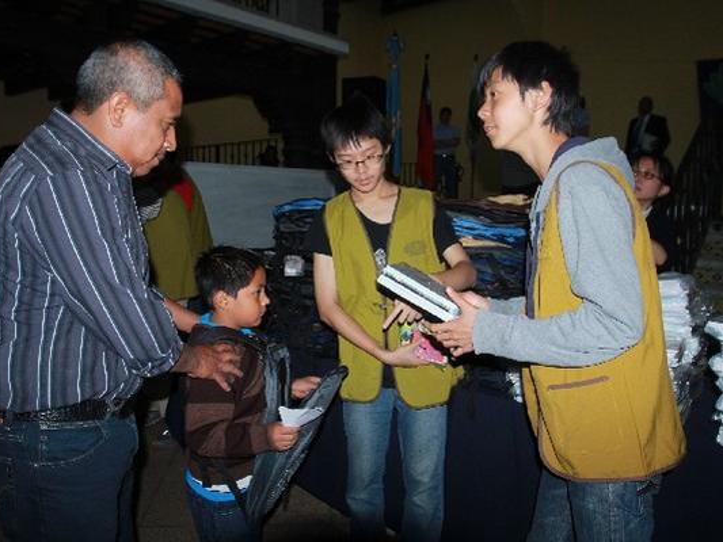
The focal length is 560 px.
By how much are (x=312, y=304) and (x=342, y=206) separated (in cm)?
78

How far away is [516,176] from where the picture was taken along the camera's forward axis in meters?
5.66

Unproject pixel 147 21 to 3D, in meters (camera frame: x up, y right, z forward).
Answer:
(4.11, -3.52, 9.06)

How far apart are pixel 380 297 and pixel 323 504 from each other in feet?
5.31

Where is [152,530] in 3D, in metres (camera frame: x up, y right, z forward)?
(-1.38, -1.11, 2.93)

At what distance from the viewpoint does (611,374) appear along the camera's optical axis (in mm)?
1349

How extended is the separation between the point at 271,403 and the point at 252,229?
5.28 metres

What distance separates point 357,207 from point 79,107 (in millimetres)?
1035

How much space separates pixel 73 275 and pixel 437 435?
143 cm

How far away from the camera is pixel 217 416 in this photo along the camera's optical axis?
1687mm

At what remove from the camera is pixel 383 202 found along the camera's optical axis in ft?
7.04

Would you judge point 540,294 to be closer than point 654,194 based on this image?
Yes

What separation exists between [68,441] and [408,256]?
4.10 feet

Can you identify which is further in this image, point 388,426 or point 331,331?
point 331,331

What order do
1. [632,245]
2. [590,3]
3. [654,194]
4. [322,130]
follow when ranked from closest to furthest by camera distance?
[632,245] < [322,130] < [654,194] < [590,3]

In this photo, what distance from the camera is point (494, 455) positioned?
2336mm

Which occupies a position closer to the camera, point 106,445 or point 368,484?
point 106,445

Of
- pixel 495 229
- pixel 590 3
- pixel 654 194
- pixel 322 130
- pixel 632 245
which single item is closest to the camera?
pixel 632 245

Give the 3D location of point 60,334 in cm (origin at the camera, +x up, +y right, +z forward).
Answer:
(-16, -74, 136)

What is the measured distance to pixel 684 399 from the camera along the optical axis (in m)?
1.97

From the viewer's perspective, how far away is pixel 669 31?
35.9 ft

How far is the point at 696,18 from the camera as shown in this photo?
10.6m

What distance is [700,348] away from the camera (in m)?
2.14
